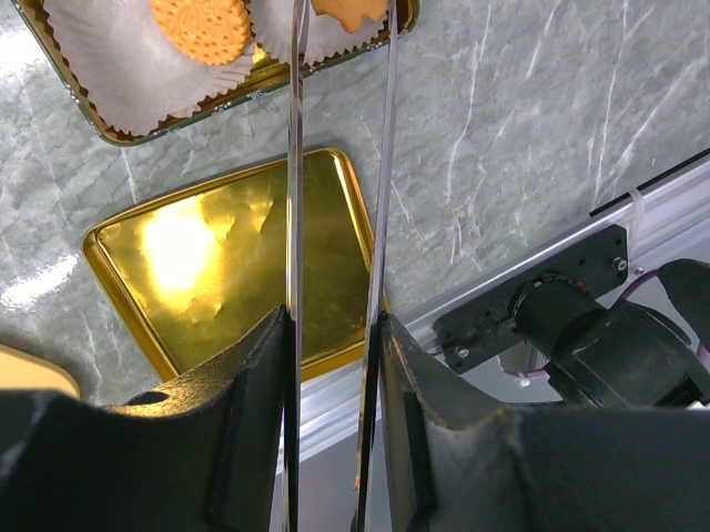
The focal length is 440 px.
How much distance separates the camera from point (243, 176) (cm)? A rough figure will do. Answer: 28 centimeters from the camera.
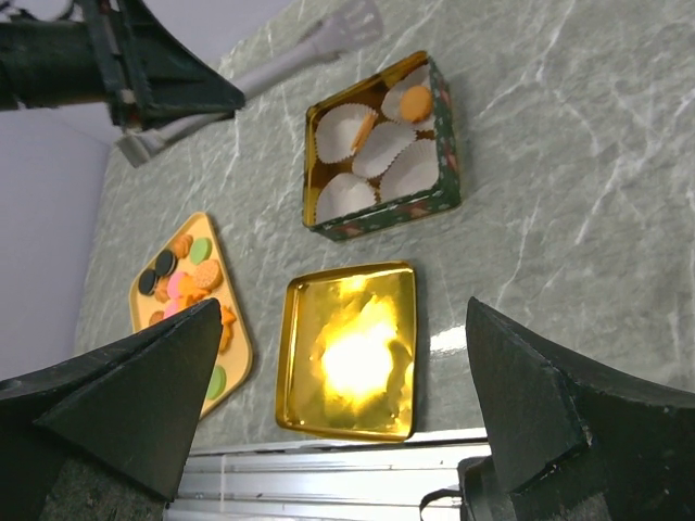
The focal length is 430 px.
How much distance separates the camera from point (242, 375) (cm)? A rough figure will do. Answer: 53 centimeters from the camera.
